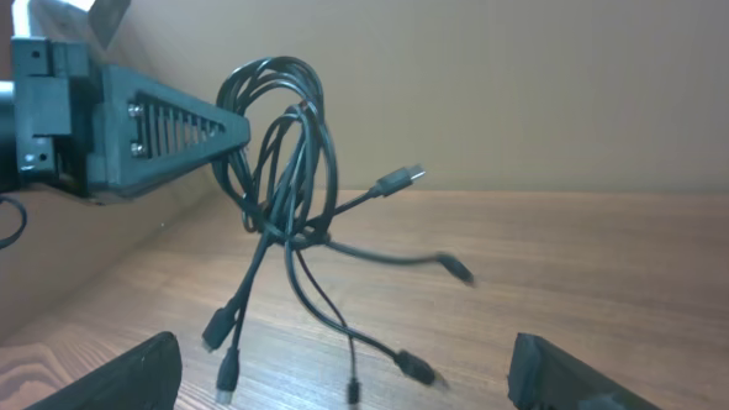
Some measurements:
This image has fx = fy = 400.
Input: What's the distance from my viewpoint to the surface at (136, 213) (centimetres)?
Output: 96.3 centimetres
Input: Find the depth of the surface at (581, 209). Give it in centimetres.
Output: 61.1 centimetres
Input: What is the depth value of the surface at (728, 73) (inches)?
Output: 19.7 inches
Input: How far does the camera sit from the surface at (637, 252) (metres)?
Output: 0.508 metres
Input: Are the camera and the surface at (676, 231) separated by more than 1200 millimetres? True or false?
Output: False
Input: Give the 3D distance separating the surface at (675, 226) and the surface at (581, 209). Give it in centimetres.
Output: 11.5 centimetres
